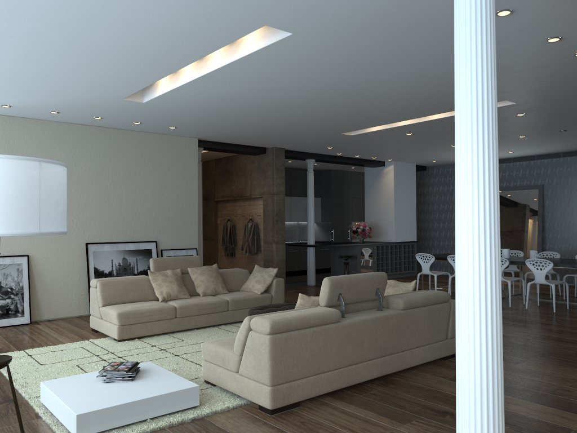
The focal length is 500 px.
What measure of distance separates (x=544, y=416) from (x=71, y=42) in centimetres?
482

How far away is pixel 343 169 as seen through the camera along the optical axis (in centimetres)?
1457

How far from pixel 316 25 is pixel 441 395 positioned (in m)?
3.16

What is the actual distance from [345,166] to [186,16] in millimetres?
10309

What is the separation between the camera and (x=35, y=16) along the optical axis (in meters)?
3.79

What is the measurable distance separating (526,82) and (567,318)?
12.0ft

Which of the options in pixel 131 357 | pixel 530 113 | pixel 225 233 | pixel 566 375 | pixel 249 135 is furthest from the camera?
pixel 225 233

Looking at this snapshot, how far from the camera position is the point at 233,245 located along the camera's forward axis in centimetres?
1147

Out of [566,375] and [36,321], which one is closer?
[566,375]

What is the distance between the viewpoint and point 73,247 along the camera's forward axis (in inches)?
304

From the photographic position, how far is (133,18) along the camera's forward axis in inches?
151

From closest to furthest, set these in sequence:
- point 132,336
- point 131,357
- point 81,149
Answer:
point 131,357 → point 132,336 → point 81,149

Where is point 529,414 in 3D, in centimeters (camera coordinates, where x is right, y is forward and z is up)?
(176, 365, -145)

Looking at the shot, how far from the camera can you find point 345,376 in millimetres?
4132

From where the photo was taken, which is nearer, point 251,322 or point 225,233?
point 251,322

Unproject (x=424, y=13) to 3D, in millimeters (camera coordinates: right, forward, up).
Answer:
(1033, 3793, 1542)

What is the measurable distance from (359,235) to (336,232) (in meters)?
2.27

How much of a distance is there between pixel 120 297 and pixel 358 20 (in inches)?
179

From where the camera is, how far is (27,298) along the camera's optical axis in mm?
7187

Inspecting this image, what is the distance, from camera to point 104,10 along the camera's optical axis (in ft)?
12.2

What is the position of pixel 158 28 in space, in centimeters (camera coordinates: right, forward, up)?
(-105, 405, 152)

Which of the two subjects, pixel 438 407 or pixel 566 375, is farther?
pixel 566 375

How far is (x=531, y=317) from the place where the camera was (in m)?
7.42
